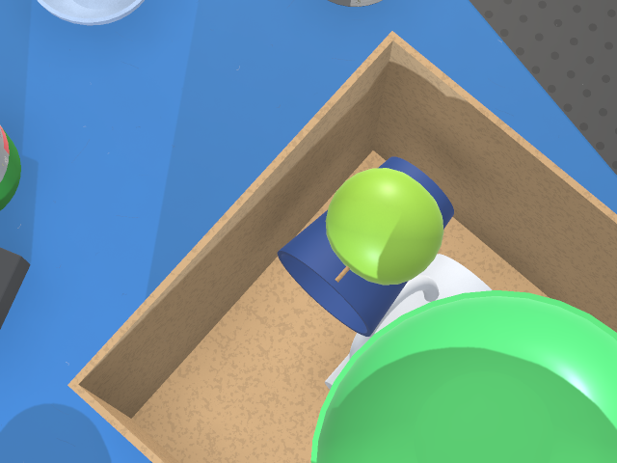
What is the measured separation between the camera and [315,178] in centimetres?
83.7

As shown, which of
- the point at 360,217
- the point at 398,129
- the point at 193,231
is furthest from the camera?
the point at 193,231

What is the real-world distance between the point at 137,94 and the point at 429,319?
1.139 ft

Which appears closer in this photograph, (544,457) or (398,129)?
(544,457)

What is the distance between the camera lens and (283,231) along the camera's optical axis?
2.882 feet

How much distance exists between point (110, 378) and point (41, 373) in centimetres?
17.9

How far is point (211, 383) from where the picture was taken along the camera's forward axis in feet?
2.98

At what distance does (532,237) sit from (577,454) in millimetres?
157

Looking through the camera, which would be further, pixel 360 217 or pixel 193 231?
pixel 193 231

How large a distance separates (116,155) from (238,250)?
0.19 m

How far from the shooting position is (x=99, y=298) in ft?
3.03

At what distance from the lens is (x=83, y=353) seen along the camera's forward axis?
91.5 centimetres

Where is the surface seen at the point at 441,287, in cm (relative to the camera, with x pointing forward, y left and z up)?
(86.0, -8.6, -3.6)

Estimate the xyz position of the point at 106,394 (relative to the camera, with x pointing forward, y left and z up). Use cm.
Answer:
(77.2, 11.7, -9.5)

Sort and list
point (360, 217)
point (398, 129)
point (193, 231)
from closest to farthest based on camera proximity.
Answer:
point (360, 217) → point (398, 129) → point (193, 231)

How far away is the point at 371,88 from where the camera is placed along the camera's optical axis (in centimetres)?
77.9

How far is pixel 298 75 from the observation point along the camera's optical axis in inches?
37.78

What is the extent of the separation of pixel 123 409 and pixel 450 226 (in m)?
0.26

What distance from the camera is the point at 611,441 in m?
0.72

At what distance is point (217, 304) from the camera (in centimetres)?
86.4

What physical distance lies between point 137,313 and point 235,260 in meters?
0.12

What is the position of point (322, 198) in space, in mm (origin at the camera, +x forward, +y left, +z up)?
(910, -10, 23)
